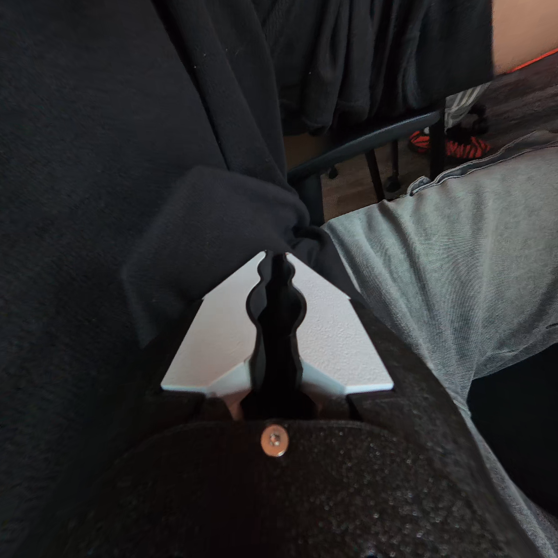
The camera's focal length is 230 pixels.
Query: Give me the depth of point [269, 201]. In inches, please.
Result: Point [269, 201] has a depth from the camera of 6.8 inches.
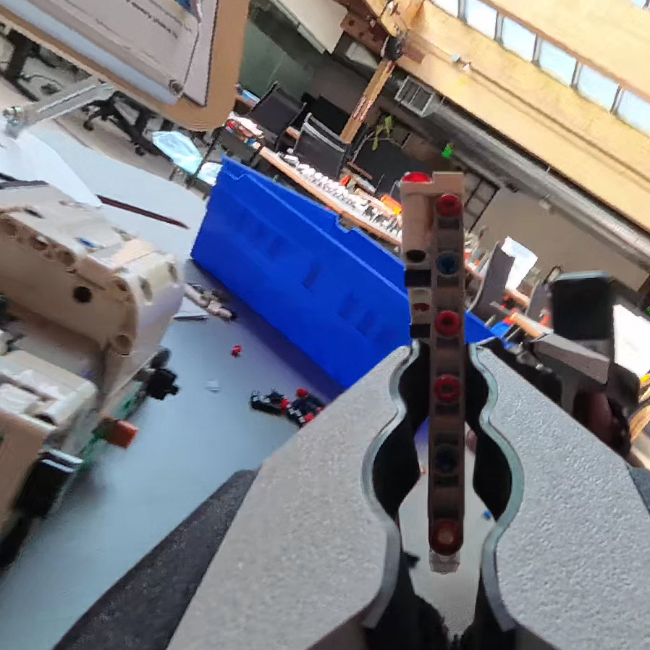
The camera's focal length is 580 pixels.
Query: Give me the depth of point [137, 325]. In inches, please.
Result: Point [137, 325] has a depth from the camera of 8.2 inches.
